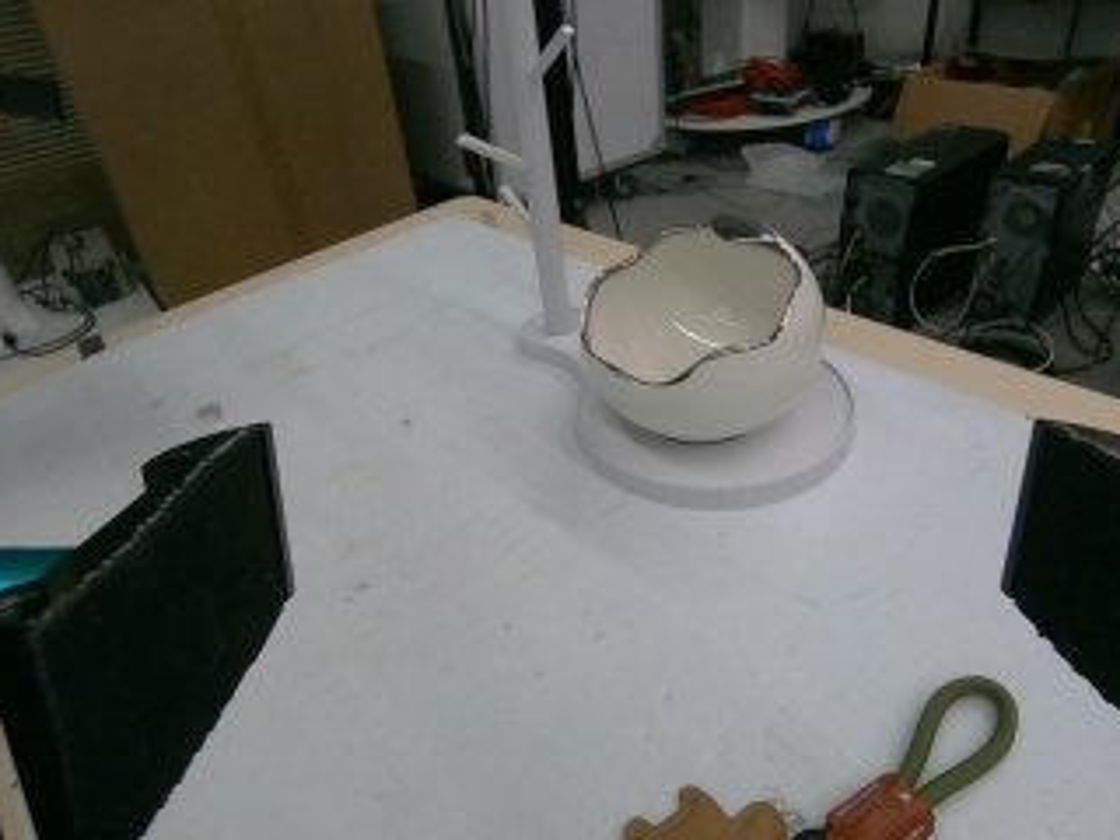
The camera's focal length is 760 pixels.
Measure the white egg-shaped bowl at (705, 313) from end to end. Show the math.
Physical size ≈ 13.0 cm
Endpoints: (582, 344), (823, 320)
Size in the image = √((823 - 582)² + (344 - 320)²) = 242 px
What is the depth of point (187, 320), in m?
0.684
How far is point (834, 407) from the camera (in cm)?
45.0
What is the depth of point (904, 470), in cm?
41.6
